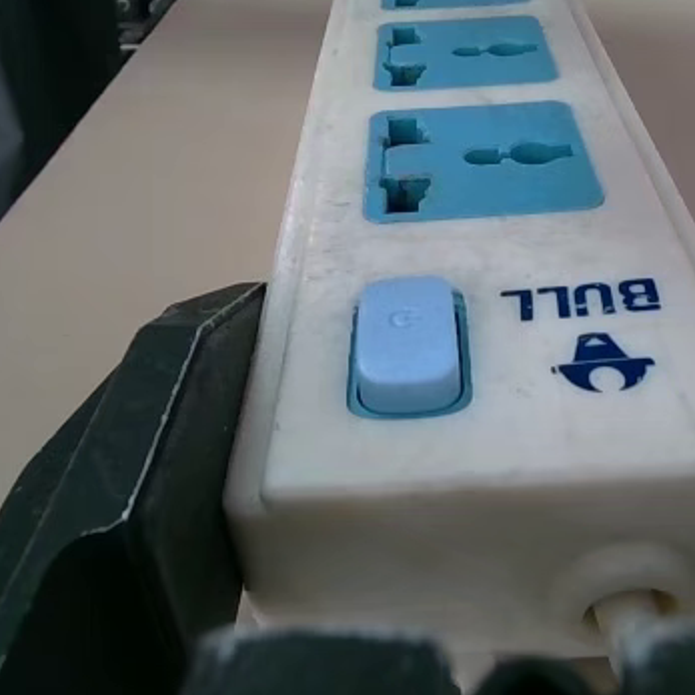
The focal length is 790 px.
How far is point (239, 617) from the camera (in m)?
0.08
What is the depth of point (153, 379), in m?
0.07
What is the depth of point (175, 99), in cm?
24.3
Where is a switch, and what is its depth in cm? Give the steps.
Location: (409, 373)
Opposite edges: (355, 346), (459, 346)
Size in pixels = 459 − 355 = 104 px
Actual size ≈ 1.0 cm
Depth = focal length × actual size / size in pixels = 790 × 1.0 / 104 = 7.6 cm
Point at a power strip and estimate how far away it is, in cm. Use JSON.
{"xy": [515, 417], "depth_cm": 7.6}
